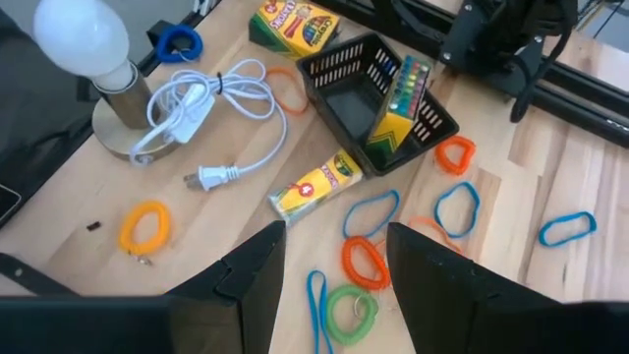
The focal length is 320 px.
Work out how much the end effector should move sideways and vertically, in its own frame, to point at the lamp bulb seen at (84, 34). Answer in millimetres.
Left: 172 millimetres, up: 73 millimetres.
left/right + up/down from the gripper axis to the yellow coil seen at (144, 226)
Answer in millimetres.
Left: 174 millimetres, down: 96 millimetres.
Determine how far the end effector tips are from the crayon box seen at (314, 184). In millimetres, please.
213 millimetres.
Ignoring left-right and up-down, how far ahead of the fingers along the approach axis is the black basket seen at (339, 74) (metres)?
0.315 metres.
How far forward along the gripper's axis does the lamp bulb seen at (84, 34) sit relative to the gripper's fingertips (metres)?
0.148 metres.
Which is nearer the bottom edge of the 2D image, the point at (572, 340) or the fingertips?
The point at (572, 340).
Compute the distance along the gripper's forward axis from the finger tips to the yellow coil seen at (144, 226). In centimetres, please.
17.7 centimetres.
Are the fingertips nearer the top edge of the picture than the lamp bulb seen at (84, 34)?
No.
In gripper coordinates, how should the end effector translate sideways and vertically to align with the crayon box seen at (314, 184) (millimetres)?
Left: 8 millimetres, down: 62 millimetres.
